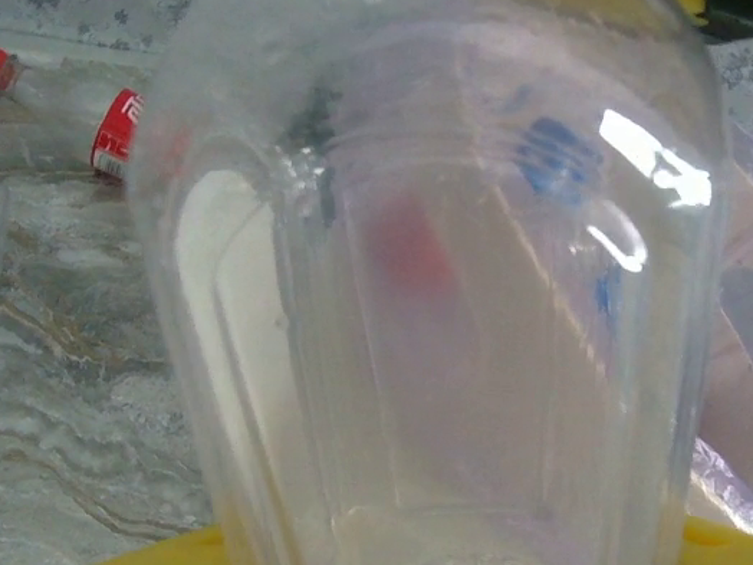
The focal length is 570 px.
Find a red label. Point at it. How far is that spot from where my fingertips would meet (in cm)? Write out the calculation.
Where the fingertips would meet: at (457, 545), depth ≈ 9.3 cm
Red label: at (115, 131), depth ≈ 38.4 cm
Forward = object depth - fingertip depth = 38.4 - 9.3 = 29.1 cm
Right of the fingertips ≈ -23.1 cm
Down from the fingertips ≈ -17.4 cm
Distance = √(forward² + right² + down²) = √(29.1² + (-23.1)² + (-17.4)²) = 41.0 cm
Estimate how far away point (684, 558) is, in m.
0.072
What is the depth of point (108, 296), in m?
0.377
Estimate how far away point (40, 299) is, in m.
0.351
